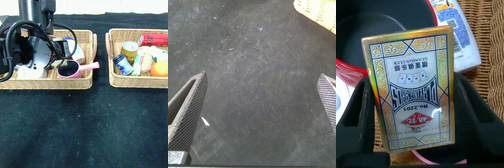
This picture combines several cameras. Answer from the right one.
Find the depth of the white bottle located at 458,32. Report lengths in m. 0.226
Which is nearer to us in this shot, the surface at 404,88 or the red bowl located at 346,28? surface at 404,88
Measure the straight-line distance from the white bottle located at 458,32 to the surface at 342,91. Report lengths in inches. 7.1
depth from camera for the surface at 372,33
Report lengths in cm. 22.8
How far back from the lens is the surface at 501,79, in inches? 8.7
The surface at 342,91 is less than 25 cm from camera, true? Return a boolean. True
